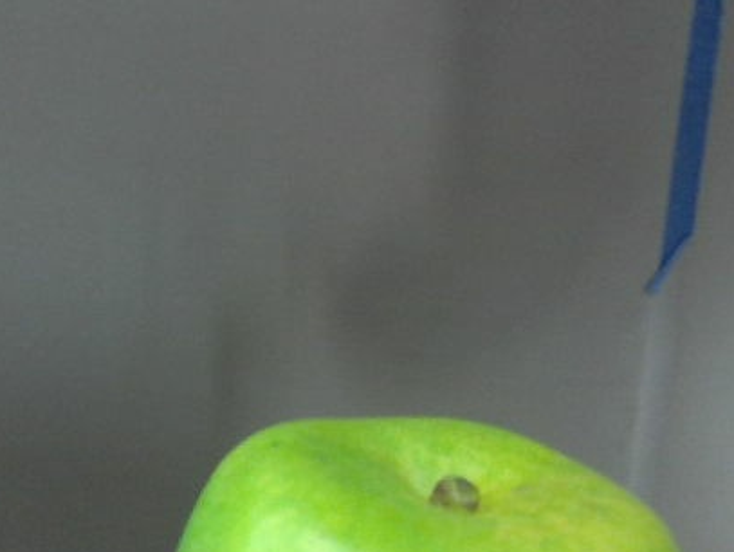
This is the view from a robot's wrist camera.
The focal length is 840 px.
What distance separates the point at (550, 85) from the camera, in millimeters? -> 238
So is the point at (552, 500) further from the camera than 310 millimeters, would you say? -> No
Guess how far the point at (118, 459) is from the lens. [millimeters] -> 219
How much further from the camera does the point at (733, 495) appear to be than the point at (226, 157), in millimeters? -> 42
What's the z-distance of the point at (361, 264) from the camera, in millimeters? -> 230
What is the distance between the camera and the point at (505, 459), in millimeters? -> 141
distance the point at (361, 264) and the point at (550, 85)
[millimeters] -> 74
